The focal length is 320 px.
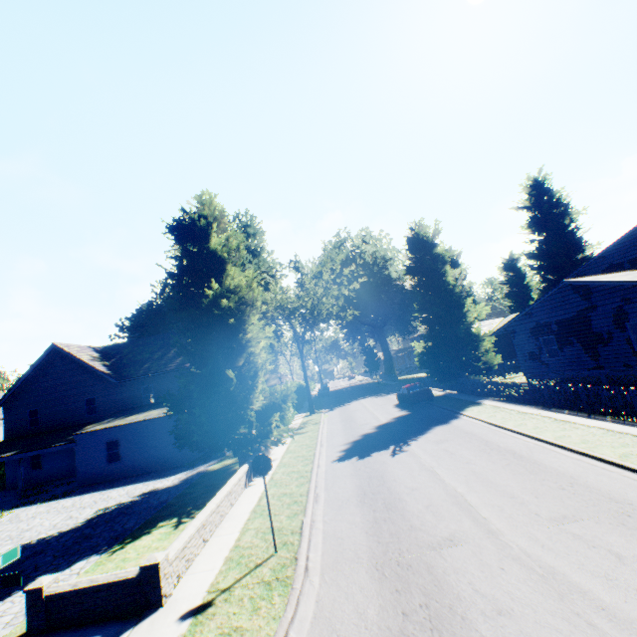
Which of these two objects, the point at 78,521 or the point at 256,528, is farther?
the point at 78,521

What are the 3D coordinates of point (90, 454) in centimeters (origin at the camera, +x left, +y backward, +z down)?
(1563, -2180, 930)

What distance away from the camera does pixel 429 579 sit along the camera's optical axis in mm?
5973

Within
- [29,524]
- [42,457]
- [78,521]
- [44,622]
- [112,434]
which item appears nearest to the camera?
[44,622]

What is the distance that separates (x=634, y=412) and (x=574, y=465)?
4.96 meters

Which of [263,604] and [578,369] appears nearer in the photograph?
[263,604]

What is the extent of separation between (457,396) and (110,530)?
2362 cm

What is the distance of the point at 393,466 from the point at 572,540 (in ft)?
22.6

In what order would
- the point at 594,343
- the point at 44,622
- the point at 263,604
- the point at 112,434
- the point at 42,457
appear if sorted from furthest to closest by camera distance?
the point at 42,457, the point at 112,434, the point at 594,343, the point at 44,622, the point at 263,604

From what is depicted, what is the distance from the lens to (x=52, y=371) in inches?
1097

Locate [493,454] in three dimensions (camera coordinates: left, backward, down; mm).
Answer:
(-6427, -11719, 4999)

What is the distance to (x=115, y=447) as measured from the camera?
22.1 meters

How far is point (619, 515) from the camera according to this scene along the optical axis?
6738 millimetres

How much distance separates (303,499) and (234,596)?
459 centimetres

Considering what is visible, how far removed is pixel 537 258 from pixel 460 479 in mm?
44647

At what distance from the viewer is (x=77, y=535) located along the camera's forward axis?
39.7ft

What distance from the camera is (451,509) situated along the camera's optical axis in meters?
8.39

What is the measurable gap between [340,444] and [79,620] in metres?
13.1

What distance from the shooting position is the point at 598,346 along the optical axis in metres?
18.8

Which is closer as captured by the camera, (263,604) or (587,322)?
(263,604)

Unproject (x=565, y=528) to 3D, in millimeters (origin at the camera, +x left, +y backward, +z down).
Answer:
(-5175, -6664, 4384)

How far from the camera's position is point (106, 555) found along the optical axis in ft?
32.3

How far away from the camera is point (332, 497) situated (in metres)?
10.8
